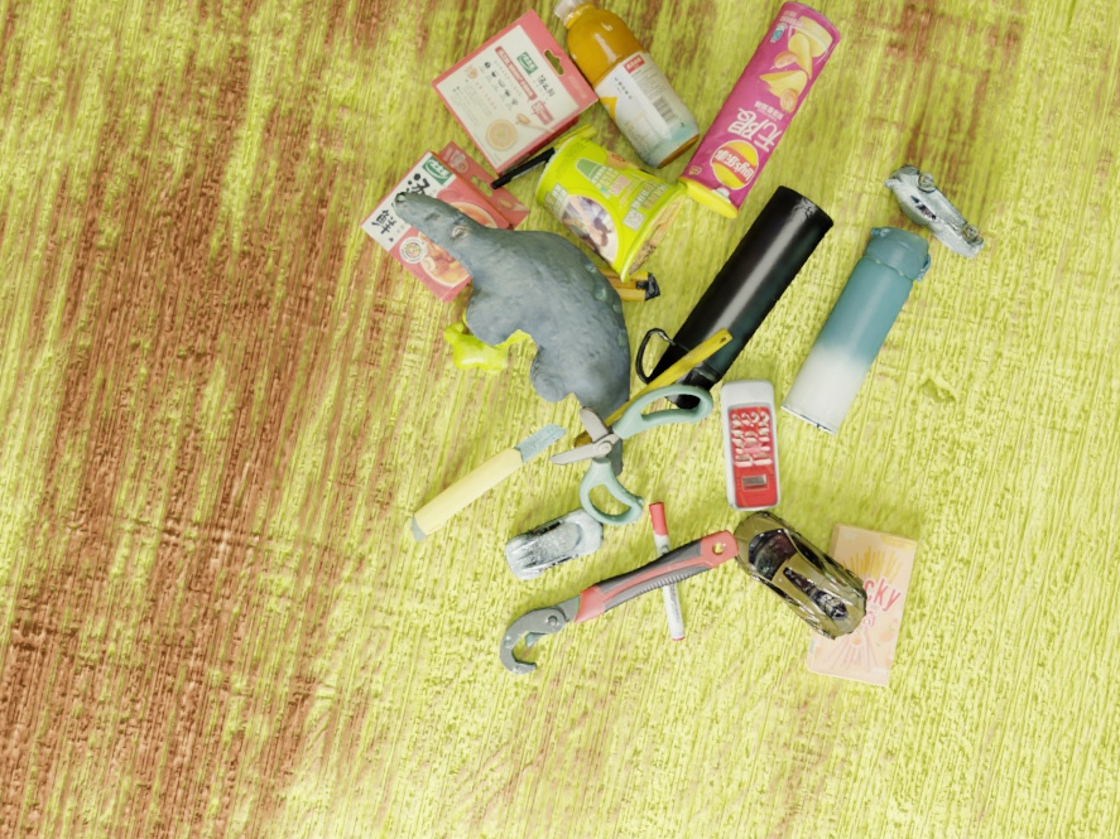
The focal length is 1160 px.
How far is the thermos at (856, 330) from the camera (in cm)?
117.6
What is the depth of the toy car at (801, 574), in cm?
117.9
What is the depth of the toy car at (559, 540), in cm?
118.6
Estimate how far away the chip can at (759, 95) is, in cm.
116.0
